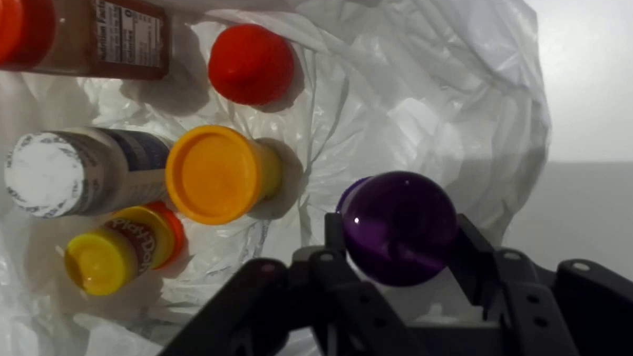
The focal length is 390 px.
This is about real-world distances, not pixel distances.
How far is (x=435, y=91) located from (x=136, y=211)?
7.62 inches

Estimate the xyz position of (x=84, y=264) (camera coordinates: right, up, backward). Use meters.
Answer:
(-0.131, -0.049, -0.221)

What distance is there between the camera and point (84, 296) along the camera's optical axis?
0.736 feet

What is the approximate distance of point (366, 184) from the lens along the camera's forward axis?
156mm

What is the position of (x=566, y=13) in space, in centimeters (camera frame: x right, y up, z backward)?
(13.5, 8.9, -20.7)

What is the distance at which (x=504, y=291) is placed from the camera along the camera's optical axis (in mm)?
98

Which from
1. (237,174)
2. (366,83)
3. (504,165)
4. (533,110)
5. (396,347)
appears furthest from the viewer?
(366,83)

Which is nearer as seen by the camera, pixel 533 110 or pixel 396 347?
pixel 396 347

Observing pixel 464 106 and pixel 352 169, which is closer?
pixel 464 106

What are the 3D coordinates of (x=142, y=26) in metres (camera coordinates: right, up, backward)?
(-0.091, 0.080, -0.207)

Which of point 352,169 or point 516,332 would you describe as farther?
point 352,169

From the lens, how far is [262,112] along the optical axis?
0.782ft

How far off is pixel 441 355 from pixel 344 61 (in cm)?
16.4

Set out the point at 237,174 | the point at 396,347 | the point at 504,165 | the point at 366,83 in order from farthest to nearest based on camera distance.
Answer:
1. the point at 366,83
2. the point at 237,174
3. the point at 504,165
4. the point at 396,347

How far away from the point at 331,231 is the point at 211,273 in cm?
15.1

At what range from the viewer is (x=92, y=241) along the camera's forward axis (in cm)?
21.8

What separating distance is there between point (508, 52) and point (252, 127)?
14.8 cm

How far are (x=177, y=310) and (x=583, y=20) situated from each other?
0.303 m

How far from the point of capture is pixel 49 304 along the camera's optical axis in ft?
0.678

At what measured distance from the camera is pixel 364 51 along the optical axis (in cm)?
20.5

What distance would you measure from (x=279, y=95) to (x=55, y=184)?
0.376 feet

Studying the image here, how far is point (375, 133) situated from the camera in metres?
0.228

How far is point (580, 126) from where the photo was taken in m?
0.219
